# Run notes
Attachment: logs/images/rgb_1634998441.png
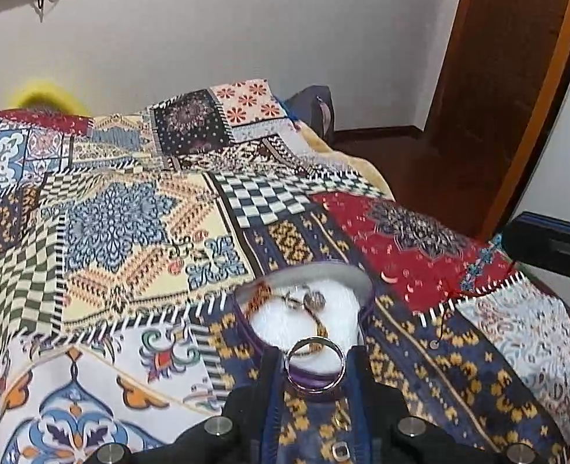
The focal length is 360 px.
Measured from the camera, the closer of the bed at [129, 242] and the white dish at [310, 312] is the white dish.
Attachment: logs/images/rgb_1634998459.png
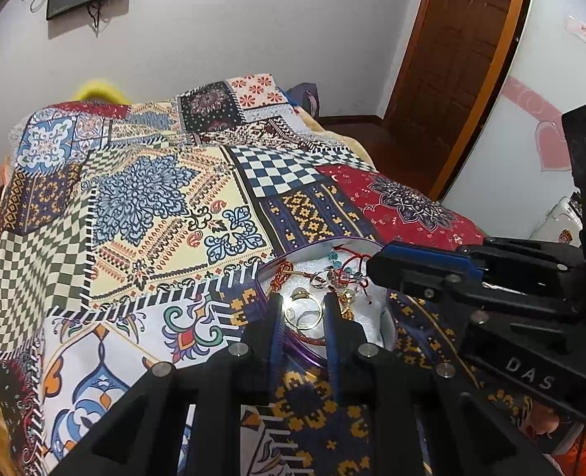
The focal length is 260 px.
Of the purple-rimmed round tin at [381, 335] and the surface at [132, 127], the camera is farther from the surface at [132, 127].
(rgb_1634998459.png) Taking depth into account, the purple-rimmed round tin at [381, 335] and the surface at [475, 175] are 1.13m apart.
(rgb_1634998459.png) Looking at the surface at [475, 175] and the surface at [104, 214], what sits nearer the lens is the surface at [104, 214].
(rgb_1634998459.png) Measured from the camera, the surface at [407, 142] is 1.77m away.
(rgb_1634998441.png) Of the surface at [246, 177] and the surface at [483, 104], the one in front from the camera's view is the surface at [246, 177].
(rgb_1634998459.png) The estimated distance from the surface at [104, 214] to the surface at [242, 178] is 0.16m.
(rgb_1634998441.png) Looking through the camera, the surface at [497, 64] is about 1.49m away.
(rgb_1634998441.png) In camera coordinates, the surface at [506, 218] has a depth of 1.13m.
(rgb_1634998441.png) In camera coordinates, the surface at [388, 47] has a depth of 1.69m.
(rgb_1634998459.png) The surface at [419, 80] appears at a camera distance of 1.46m.
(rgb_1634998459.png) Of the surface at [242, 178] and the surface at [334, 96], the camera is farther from the surface at [334, 96].
